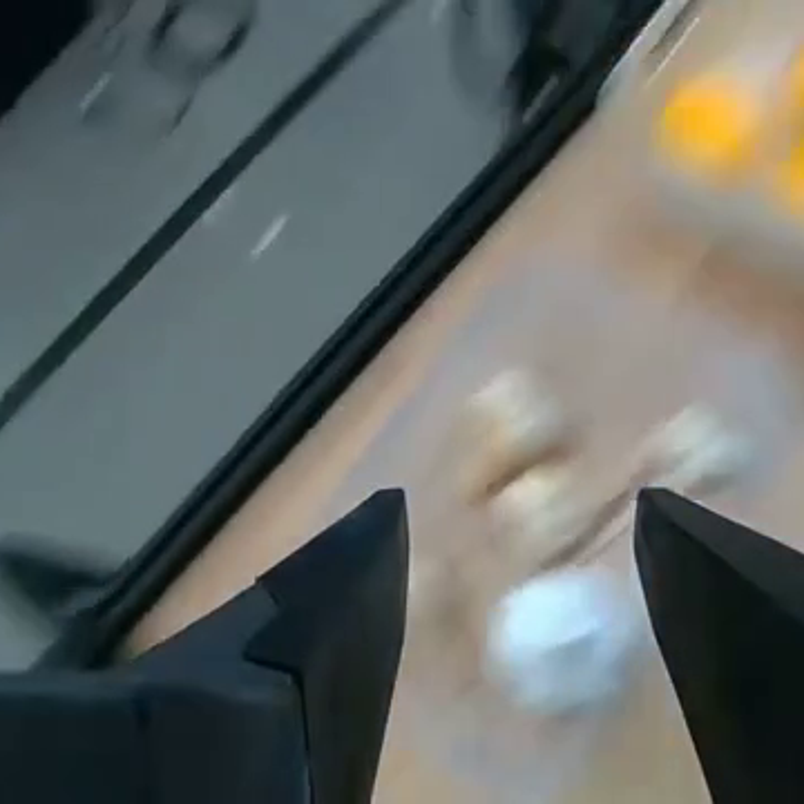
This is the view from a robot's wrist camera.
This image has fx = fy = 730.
To line up on the yellow lemon at <711, 110>, the camera view shows the gripper should go up.
Along where the gripper points, the separation between its tips and the yellow lemon at <711, 110> is 28.7 centimeters.
The side of the gripper that the yellow lemon at <711, 110> is on is the right.
